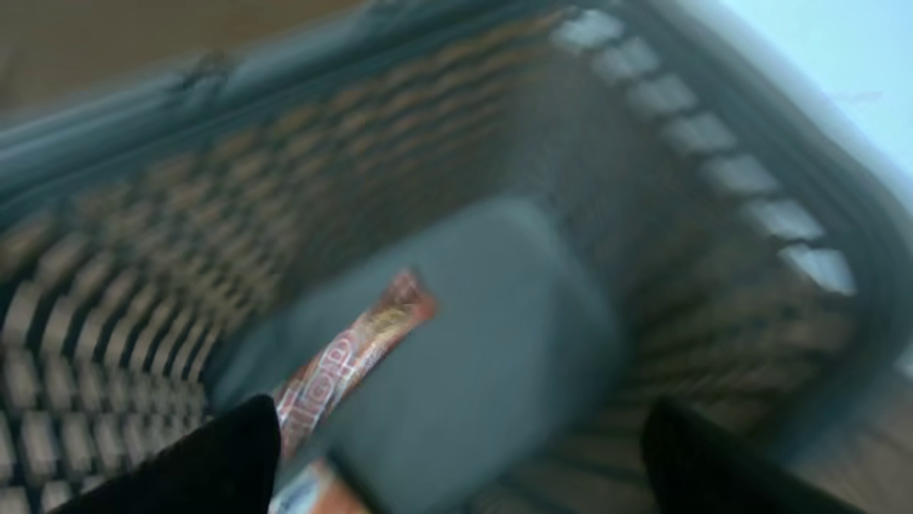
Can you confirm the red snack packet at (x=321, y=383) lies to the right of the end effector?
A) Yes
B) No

B) No

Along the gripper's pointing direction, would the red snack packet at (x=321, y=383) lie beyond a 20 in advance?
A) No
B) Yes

A) No

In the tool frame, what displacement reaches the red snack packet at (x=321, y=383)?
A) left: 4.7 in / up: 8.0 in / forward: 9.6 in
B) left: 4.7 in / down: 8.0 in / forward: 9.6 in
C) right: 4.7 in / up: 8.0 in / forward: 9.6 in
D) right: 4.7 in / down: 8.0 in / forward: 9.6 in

B) left: 4.7 in / down: 8.0 in / forward: 9.6 in

